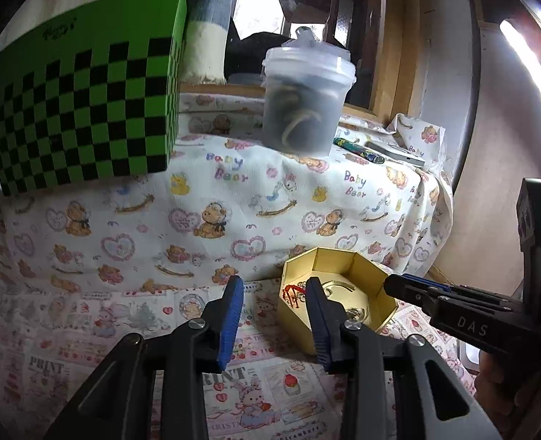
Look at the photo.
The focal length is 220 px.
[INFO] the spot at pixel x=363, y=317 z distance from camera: 207 mm
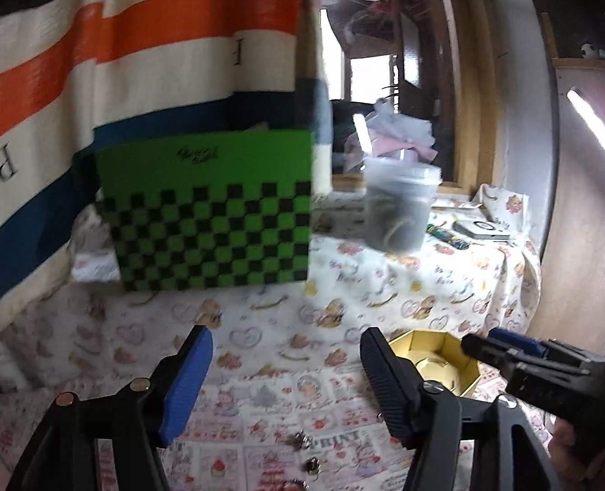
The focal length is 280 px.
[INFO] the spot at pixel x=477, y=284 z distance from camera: 324 mm
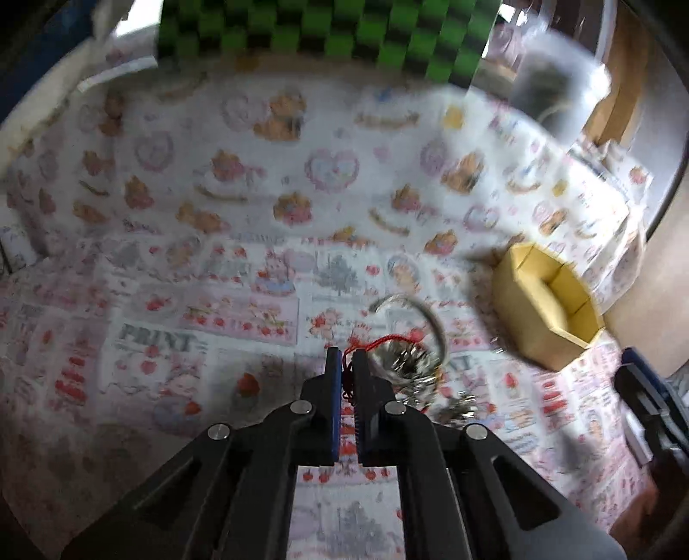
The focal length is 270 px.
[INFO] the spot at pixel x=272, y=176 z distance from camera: 163 mm
